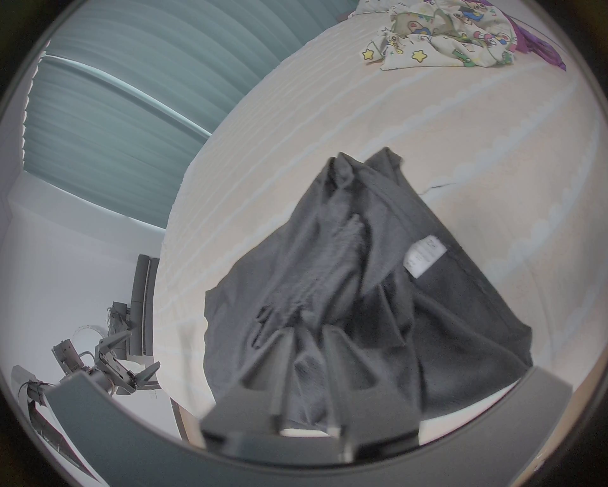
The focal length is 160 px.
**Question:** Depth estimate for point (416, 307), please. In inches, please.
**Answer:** Approximately 3.4in.

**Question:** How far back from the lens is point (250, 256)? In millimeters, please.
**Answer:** Approximately 193mm.

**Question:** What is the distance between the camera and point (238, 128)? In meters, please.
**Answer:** Approximately 0.493m.

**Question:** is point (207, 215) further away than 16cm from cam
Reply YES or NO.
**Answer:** YES.

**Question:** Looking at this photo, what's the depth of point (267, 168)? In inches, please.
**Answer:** Approximately 10.3in.

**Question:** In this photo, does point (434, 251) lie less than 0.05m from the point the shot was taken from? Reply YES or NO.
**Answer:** NO.

